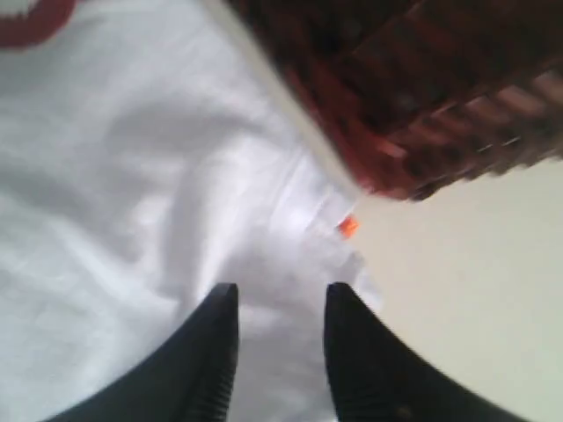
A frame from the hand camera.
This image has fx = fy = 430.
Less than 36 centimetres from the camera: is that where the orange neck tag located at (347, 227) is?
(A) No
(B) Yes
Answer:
B
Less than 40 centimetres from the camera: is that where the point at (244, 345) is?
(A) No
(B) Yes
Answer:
B
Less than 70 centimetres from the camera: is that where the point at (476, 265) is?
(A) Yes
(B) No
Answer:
A
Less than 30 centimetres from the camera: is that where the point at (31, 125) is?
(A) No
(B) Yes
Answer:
B
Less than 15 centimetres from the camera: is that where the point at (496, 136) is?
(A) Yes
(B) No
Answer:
B
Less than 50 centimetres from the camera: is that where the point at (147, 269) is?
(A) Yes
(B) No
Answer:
A
